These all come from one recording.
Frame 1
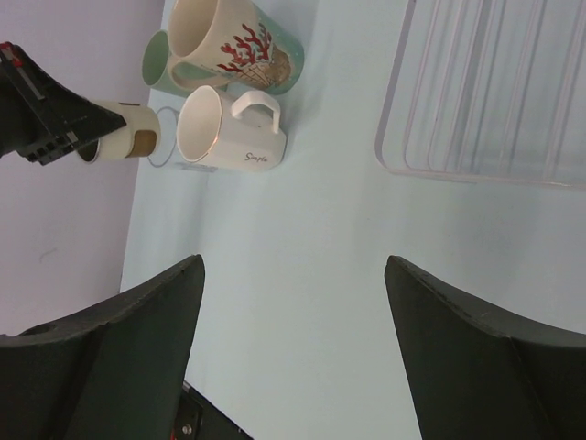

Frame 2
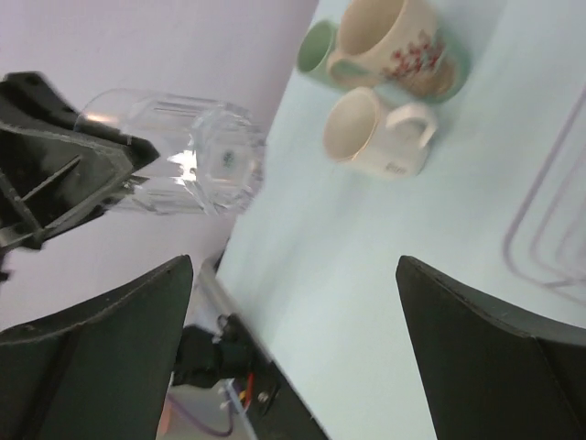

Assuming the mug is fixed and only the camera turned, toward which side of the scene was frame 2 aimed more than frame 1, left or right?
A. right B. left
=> B
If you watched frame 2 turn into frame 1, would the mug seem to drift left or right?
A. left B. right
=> A
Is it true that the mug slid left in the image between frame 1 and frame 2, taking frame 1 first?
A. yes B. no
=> B
